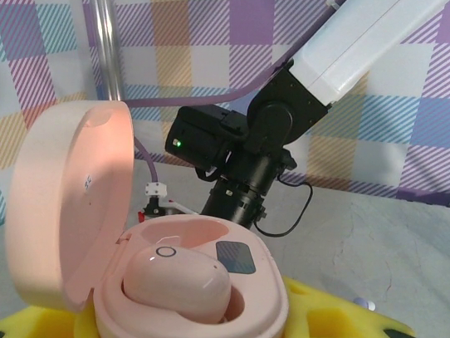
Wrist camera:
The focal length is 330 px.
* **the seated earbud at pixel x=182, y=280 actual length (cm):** 2
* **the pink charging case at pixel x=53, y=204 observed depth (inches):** 2
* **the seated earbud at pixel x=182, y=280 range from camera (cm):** 6
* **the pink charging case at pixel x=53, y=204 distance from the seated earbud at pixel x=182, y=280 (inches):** 1
